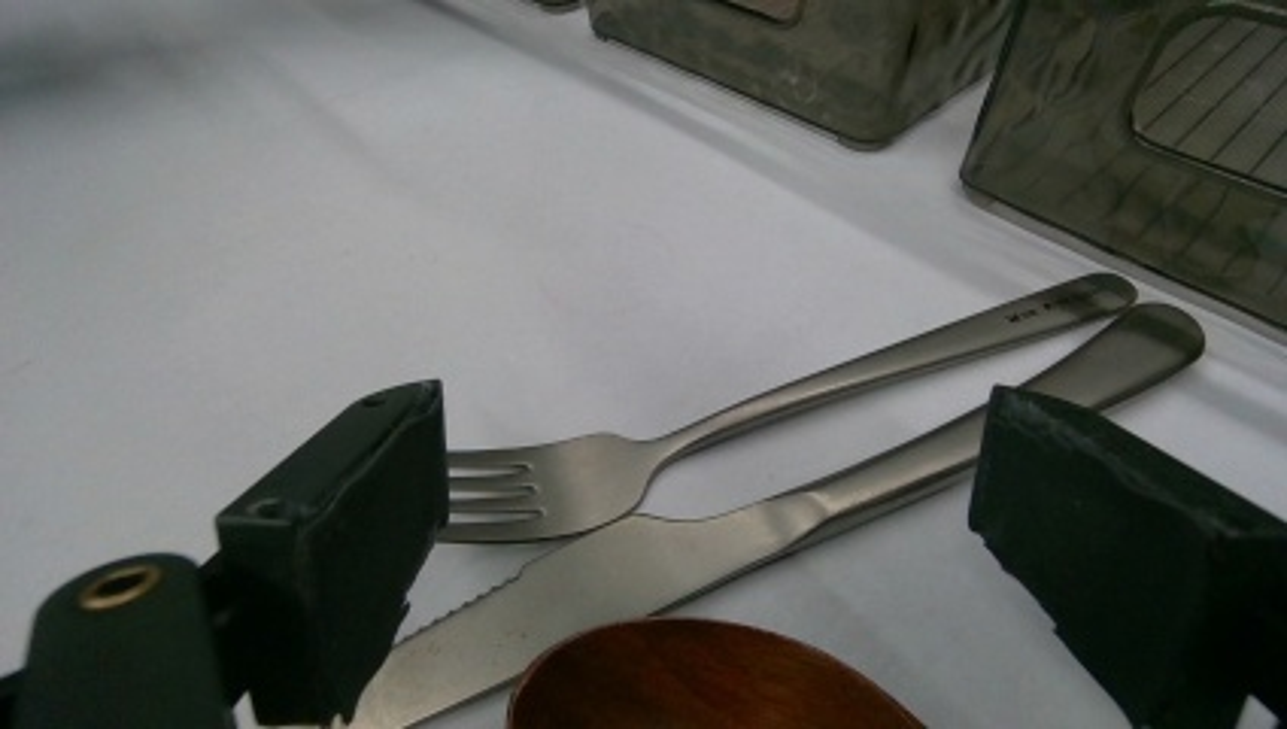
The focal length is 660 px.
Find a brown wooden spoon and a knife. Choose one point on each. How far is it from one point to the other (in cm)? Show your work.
Brown wooden spoon: pixel (663, 672), depth: about 10.8 cm
Knife: pixel (645, 563), depth: about 12.8 cm
Gap in the image plane: about 1.2 cm
Depth gap = 12.8 - 10.8 = 2.0 cm
Straight-line distance = sqrt(gap in the image plane^2 + depth gap^2) = sqrt(1.2^2 + 2.0^2) = 2.3 cm
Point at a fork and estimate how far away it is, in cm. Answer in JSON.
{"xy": [538, 493], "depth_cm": 14.1}
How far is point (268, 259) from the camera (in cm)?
20.4
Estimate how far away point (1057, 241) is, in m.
0.182
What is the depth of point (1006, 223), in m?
0.188
